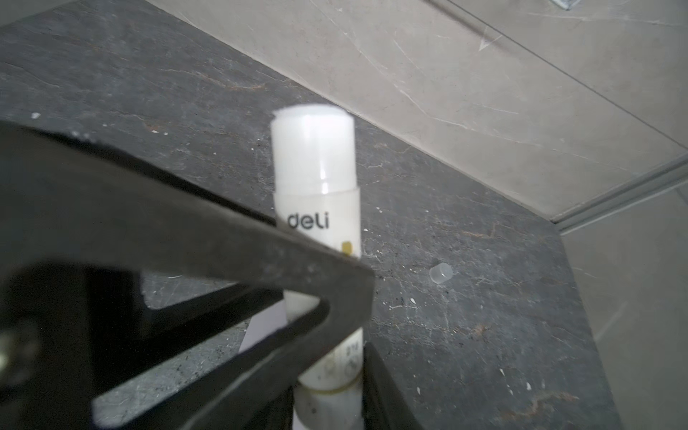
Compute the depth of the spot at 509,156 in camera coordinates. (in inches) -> 21.5 in
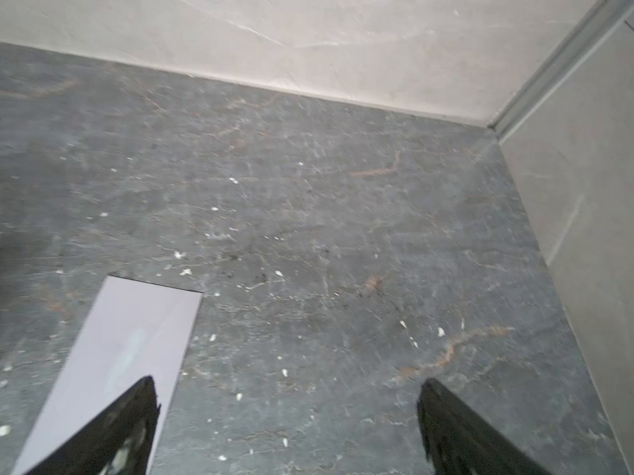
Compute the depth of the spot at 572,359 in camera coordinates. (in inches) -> 14.2 in
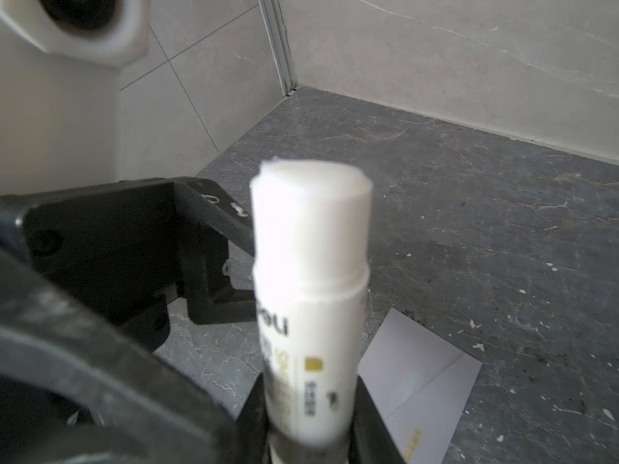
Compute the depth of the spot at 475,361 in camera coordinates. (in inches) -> 11.5 in
